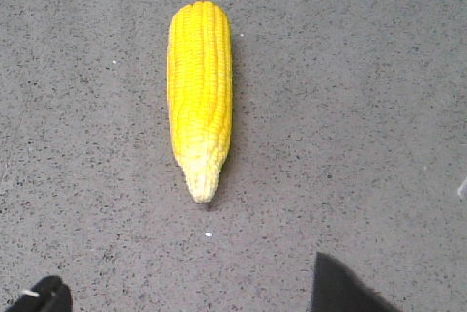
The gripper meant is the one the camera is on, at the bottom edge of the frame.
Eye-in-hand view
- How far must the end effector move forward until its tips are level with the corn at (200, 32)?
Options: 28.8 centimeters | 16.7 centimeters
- 28.8 centimeters
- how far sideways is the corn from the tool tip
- right by 0.7 centimeters
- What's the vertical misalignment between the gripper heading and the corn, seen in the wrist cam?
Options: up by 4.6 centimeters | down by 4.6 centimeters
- up by 4.6 centimeters
